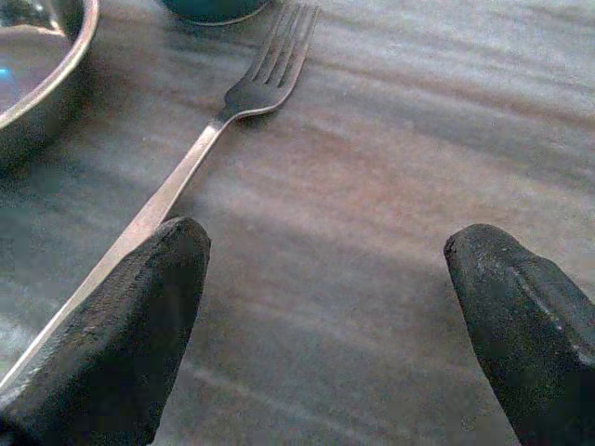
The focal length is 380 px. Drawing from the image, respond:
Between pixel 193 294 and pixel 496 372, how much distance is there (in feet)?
0.220

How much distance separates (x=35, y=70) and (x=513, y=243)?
190 mm

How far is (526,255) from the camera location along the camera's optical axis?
0.246ft

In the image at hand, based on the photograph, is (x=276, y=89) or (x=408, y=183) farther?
(x=276, y=89)

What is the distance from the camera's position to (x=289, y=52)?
167 millimetres

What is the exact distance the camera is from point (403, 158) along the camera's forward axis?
134mm

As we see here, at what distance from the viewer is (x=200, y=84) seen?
0.520ft

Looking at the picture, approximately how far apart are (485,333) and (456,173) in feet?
0.221

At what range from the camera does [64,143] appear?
0.140 metres

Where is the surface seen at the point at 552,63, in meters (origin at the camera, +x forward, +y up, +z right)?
(0.158, 0.066, 0.109)

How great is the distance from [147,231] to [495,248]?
9.6 cm

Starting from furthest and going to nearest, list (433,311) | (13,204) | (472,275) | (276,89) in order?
(276,89), (13,204), (433,311), (472,275)

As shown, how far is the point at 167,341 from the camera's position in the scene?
73 millimetres

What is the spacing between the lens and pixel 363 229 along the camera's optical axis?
0.120m

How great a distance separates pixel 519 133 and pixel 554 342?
0.338 feet

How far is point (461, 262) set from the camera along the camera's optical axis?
3.56 inches

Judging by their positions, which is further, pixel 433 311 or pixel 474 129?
pixel 474 129

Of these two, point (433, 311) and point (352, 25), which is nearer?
point (433, 311)

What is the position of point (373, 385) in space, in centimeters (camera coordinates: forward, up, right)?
(9.8, -4.4, 2.0)

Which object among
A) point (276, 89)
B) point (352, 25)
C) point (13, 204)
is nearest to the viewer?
point (13, 204)

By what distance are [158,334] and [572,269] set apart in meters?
0.116

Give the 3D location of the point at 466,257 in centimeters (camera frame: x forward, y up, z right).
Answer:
(8.8, -0.9, 4.0)

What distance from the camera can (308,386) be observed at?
0.098 meters
